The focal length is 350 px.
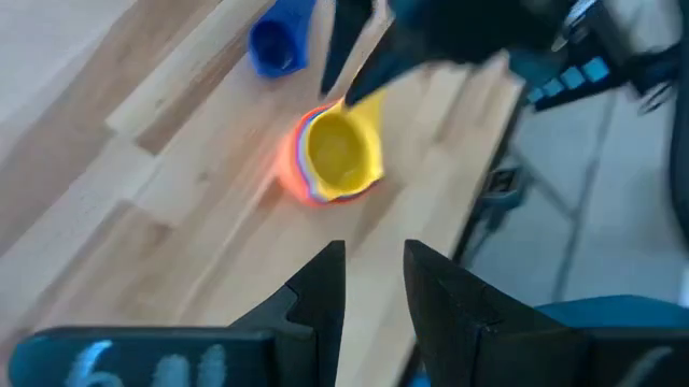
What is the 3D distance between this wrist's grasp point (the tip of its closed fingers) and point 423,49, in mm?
124

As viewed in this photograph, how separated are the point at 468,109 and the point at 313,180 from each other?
28.4 centimetres

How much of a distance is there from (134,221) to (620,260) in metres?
2.858

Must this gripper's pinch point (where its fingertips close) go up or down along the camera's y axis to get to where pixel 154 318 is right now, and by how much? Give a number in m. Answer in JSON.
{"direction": "down", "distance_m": 0.077}

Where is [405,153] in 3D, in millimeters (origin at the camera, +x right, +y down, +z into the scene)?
(68, -50, 405)

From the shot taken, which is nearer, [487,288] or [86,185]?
[487,288]

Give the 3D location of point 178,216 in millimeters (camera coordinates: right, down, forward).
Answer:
(-138, 16, 285)

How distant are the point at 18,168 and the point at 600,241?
2691mm

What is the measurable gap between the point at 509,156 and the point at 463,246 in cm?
16.0

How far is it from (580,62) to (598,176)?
1.954 metres

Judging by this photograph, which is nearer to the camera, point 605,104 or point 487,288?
point 487,288

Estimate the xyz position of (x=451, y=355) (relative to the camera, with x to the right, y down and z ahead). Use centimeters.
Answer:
(2.1, 3.3, 7.1)

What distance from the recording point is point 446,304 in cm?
7.3

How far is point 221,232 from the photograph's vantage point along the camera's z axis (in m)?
0.300

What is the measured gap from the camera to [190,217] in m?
0.290

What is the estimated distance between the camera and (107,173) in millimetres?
264

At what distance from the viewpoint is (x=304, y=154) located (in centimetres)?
27.8

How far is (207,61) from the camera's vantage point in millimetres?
307

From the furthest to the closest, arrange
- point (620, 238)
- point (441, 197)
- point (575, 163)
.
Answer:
1. point (620, 238)
2. point (575, 163)
3. point (441, 197)

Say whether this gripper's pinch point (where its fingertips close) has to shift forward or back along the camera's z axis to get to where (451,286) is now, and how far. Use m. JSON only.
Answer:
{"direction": "back", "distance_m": 0.036}

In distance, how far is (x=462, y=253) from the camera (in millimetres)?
435

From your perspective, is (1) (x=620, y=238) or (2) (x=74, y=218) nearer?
(2) (x=74, y=218)

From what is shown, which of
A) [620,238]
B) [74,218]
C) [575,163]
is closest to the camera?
[74,218]

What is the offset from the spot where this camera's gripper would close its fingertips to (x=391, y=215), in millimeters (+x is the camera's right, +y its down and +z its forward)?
(39, 2, 278)

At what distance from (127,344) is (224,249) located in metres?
0.280

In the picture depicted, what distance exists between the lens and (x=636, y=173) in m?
2.515

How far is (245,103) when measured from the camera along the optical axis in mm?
321
